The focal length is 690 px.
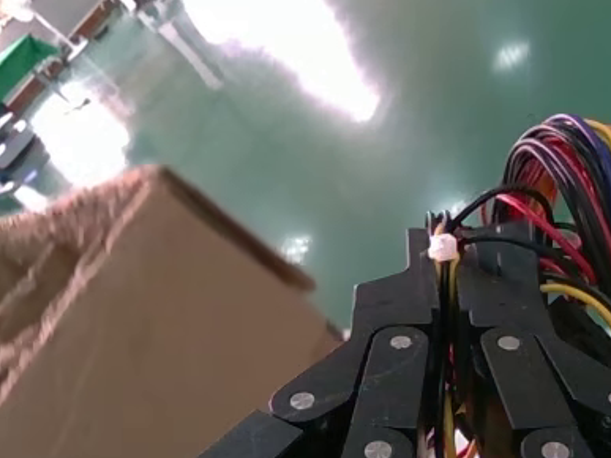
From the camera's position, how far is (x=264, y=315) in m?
0.385

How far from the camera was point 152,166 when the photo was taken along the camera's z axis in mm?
379

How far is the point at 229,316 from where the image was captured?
371 millimetres

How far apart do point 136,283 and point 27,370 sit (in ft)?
0.201

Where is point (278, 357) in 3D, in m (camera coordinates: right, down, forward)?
(-0.014, 0.071, 0.385)

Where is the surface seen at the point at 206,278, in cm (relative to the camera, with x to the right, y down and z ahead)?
(-5.0, 2.6, 36.7)

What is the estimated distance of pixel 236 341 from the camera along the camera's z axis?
37.1 cm

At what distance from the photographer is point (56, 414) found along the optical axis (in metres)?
0.310

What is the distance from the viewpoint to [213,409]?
1.164ft

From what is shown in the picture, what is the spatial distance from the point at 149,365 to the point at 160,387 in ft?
0.039

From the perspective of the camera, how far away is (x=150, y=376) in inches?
13.30

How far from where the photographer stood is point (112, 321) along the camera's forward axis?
33.3 cm

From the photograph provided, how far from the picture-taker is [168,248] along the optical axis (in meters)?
0.358

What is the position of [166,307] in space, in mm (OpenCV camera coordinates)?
(-67, 39, 350)
